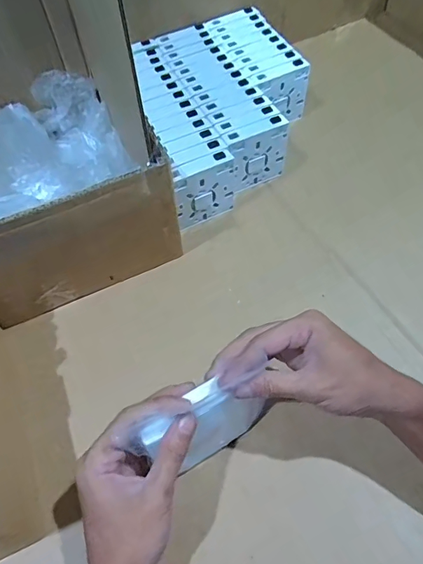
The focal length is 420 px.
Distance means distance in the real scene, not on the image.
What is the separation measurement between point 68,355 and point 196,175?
24.4cm

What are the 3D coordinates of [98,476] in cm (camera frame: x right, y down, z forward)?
(-7.9, 13.7, 29.6)

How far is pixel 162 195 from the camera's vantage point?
1.358 feet

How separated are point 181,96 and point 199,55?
0.090 m

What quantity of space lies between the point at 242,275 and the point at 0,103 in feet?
1.322

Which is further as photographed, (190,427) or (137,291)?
(137,291)

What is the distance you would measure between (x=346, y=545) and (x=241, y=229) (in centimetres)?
34.8

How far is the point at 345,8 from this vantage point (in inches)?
30.17

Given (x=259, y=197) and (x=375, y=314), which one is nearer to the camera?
(x=375, y=314)

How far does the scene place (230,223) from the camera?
54.5cm

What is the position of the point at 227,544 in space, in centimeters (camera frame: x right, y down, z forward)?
(1.4, 21.9, 35.1)

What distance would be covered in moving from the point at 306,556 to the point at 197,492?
104 millimetres

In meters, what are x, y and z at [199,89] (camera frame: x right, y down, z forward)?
(-0.015, -0.254, 0.556)

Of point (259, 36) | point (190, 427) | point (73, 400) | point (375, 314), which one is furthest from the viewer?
point (259, 36)

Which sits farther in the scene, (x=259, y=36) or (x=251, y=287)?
(x=259, y=36)

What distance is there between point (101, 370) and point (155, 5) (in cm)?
50.5

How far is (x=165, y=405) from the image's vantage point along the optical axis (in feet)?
1.044

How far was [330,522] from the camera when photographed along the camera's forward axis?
0.359m

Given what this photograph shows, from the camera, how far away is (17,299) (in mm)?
449

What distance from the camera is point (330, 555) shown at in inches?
13.71

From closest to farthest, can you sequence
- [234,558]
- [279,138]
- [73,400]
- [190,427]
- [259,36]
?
[190,427] < [234,558] < [73,400] < [279,138] < [259,36]

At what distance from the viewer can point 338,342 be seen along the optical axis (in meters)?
0.324

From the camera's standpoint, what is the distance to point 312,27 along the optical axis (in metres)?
0.788
